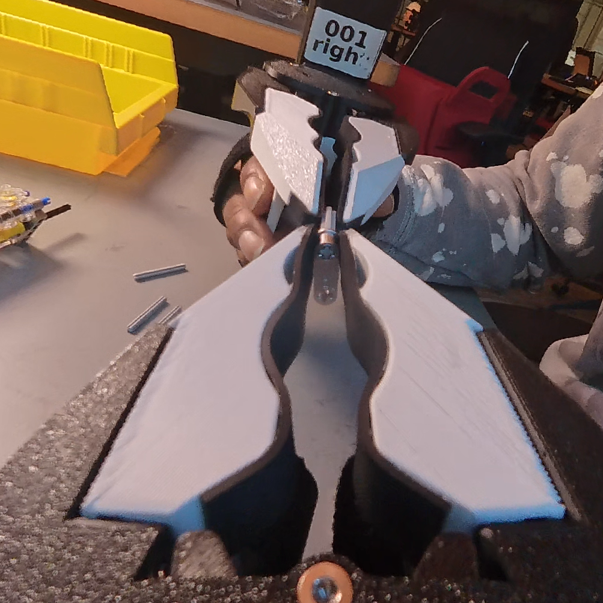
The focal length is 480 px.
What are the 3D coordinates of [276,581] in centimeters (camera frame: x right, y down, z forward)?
(-0.2, 3.1, 5.5)

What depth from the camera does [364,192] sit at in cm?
17.0

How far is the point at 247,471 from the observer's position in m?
0.07

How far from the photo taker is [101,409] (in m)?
0.08

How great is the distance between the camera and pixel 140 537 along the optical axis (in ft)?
0.21

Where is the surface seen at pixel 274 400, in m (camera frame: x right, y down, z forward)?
(-0.004, 0.016, 0.081)

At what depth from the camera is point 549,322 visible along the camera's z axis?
0.53 meters

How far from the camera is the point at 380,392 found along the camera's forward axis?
0.08 m

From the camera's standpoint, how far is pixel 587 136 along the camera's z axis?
0.36 m

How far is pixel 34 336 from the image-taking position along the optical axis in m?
0.28

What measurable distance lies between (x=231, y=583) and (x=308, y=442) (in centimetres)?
21.3

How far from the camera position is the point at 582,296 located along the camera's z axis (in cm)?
217.8

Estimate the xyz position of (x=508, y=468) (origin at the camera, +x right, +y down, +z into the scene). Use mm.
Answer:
(30, 24, 69)
